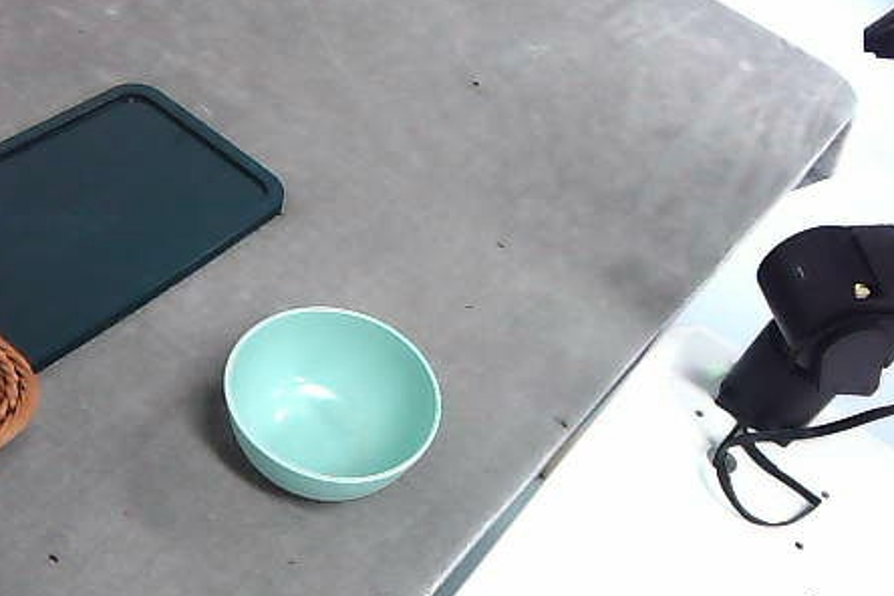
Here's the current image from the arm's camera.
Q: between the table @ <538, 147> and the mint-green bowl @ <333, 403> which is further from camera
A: table
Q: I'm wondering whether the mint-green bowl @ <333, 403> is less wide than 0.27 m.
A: yes
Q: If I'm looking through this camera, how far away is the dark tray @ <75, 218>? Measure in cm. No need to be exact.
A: 60
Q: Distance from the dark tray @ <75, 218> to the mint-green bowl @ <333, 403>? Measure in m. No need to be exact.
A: 0.21
